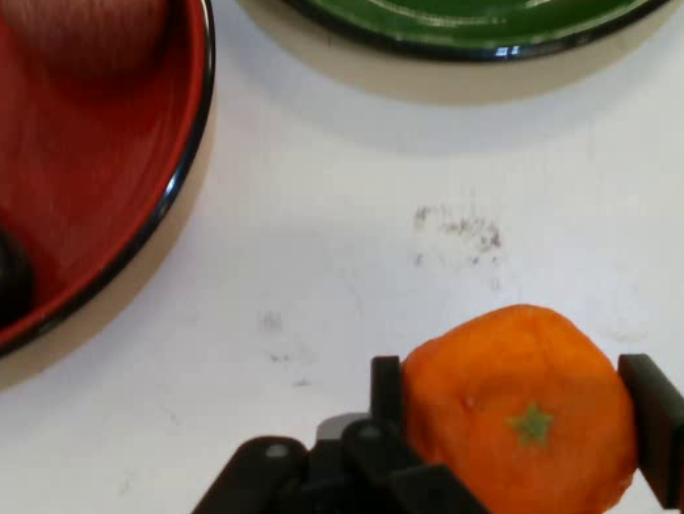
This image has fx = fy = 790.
Input: How far into the scene is the surface at (470, 339), counting from the camera? Give it in cm.
Output: 17.4 cm.
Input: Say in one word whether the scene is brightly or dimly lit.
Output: Brightly
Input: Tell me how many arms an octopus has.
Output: Eight arms
Input: How much distance separates the camera from the green plate seen at (470, 1)? Give it in cm.
Output: 33.2 cm.
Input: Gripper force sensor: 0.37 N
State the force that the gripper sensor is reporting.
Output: The gripper force sensor reads 0.37 N.
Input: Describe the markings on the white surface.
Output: The white surface has faint, dark, speckled smudges on it.
Input: What's the as-the-crow-flies distance from the green plate seen at (470, 1) to the pinkish round fruit seen at (78, 1)? Give it in cm.
Output: 15.5 cm.
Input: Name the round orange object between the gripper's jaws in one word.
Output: Mandarin
